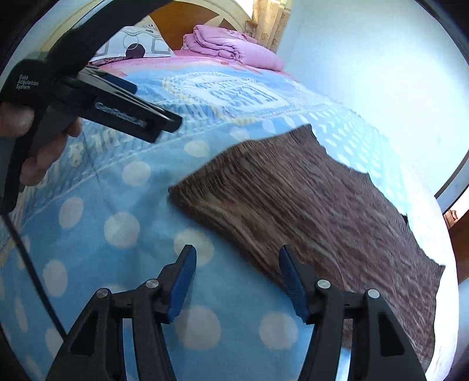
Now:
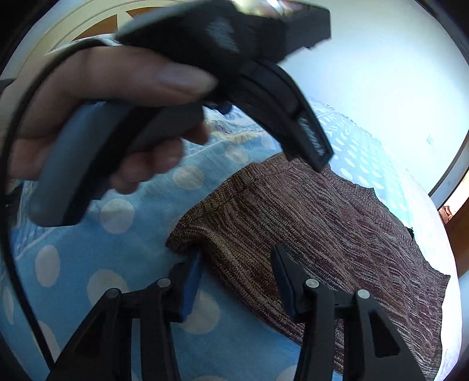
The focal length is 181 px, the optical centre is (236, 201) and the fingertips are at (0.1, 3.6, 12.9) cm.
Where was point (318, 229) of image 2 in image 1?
[306, 196]
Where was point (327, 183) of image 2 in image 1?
[320, 162]
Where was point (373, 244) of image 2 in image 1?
[361, 217]
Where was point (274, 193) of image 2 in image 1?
[266, 163]
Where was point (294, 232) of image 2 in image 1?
[282, 193]
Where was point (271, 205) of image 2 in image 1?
[263, 172]
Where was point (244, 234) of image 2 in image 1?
[238, 192]
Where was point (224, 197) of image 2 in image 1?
[223, 162]
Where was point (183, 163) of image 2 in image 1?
[194, 138]
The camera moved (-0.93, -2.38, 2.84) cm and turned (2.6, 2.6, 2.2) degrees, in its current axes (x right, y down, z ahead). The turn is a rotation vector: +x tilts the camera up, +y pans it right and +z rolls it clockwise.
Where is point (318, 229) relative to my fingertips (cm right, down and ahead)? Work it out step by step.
Same point in image 1: (306, 196)
Lens distortion: too large to triangulate
Estimated depth ≈ 14.0 cm
Right of the camera ≈ 6.9 cm
Down from the camera ≈ 2.3 cm
From the fingertips = (right, down, depth) - fingertips = (6.9, 2.3, 14.0) - (0.1, 3.6, 12.9) = (6.8, -1.3, 1.1) cm
Between the fingers? no
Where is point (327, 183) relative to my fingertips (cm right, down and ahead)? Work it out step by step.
Same point in image 1: (320, 162)
Lens distortion: small
Corrected for the turn = (320, 162) rotated by (-2.6, -2.6, -2.2) degrees = (308, 168)
Parallax in x = 308 - 327 = -19 px
Pixels from centre = 308 - 236 = 72 px
Depth = (focal length × move right - pixels from centre × move ahead) / parallax = (181 × (-0.93) - 72 × 2.84) / (-19) = (-168.33 - 204.48) / (-19) = -372.81 / (-19) = 19.6 cm
Right of the camera ≈ 10.9 cm
Down from the camera ≈ -2.2 cm
From the fingertips = (right, down, depth) - fingertips = (10.9, -2.2, 19.6) - (0.1, 3.6, 12.9) = (10.8, -5.8, 6.7) cm
Between the fingers? no
